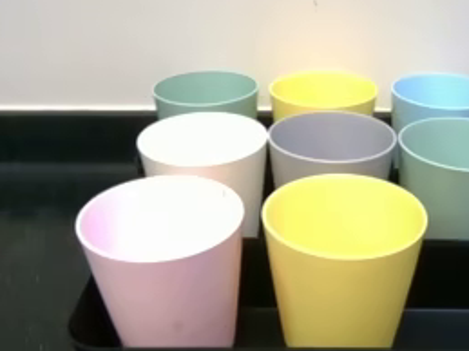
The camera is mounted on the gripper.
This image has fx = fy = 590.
Q1. Can you tell me if the pink cup @ (x=163, y=261) is narrow enough for a gripper that opens to 5.3 inches?
A1. Yes

Q2. Considering only horizontal position, should the pink cup @ (x=163, y=261) be moved right or left to be centred in the frame?
A2. right

Q3. To get the pink cup @ (x=163, y=261) onto the white cup @ (x=203, y=158), is the required image direction down or up?
A3. up

